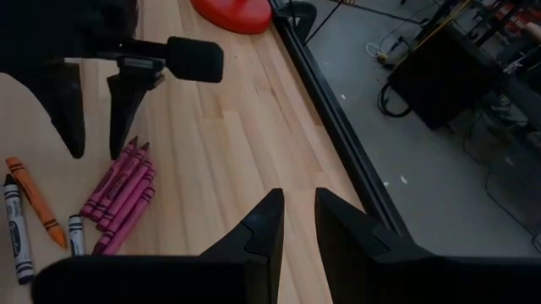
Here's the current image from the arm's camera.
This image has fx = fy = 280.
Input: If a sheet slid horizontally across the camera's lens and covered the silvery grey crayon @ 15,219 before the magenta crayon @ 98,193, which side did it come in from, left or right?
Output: left
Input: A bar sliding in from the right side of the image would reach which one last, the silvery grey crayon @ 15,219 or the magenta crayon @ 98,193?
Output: the silvery grey crayon
